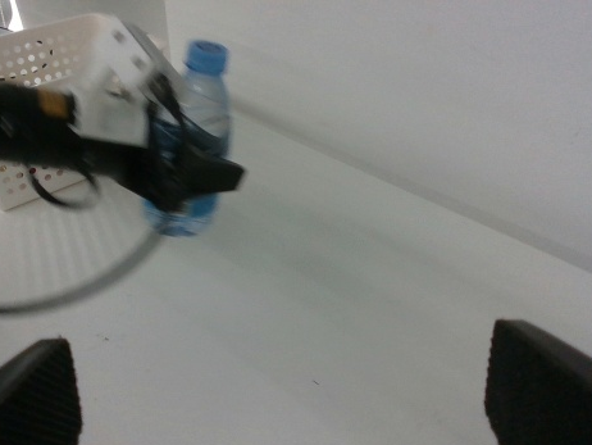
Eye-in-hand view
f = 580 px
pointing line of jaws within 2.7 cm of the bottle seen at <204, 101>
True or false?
false
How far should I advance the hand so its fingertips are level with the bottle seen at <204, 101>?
approx. 33.5 cm
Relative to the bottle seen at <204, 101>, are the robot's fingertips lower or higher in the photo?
lower
